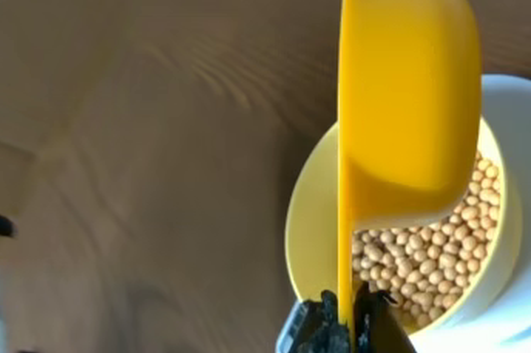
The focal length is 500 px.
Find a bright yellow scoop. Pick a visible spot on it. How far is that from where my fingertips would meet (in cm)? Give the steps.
Where the fingertips would meet: pixel (333, 344), depth ≈ 9.5 cm
Bright yellow scoop: pixel (409, 47), depth ≈ 9.7 cm
Ahead = object depth - fingertip depth = 9.7 - 9.5 = 0.2 cm
Right of the fingertips ≈ 1.5 cm
Down from the fingertips ≈ -5.7 cm
Straight-line distance = √(ahead² + right² + down²) = √(0.2² + 1.5² + (-5.7)²) = 5.9 cm
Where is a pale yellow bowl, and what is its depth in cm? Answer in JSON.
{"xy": [311, 224], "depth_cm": 26.5}
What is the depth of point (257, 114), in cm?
47.9
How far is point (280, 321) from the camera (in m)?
0.357
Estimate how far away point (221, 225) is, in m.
0.449
